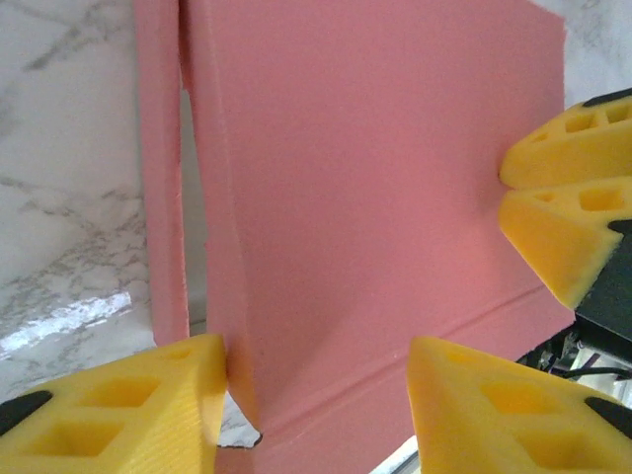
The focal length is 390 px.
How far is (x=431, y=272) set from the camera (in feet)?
0.433

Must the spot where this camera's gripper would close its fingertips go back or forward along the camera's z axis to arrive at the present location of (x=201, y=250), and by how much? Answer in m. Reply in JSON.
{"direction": "forward", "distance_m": 0.043}

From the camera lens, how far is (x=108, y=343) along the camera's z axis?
0.128 meters

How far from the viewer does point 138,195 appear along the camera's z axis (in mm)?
121

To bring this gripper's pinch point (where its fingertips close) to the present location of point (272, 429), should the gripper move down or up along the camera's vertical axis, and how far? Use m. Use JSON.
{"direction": "down", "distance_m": 0.017}

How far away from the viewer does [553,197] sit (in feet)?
0.411

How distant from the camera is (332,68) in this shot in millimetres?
104

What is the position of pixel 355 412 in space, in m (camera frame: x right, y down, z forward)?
(0.012, 0.050, 0.109)

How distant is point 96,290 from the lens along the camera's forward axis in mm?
121

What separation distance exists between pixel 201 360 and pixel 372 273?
5.6cm

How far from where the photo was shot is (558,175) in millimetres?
151

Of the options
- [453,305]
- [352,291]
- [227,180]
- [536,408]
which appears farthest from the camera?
[453,305]

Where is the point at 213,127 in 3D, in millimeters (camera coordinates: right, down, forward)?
(-23, -24, 88)

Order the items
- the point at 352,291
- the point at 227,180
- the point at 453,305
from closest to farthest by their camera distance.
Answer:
the point at 227,180 → the point at 352,291 → the point at 453,305

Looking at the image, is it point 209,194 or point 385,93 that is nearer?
point 209,194

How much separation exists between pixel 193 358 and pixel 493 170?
0.137 metres

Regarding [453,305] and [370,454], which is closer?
[370,454]

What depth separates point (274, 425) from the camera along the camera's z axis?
93 mm

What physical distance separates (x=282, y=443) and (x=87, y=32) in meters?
0.119

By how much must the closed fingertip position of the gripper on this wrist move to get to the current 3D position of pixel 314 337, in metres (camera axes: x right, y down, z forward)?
(-0.001, -0.003, 0.005)

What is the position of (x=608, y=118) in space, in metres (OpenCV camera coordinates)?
(0.112, -0.045, 0.146)

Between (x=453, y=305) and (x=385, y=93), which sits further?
(x=453, y=305)

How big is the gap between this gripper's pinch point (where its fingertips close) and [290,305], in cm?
1.4

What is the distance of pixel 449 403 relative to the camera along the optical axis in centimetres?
6.7

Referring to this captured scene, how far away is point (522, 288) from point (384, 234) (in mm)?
92

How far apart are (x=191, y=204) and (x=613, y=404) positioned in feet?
0.396
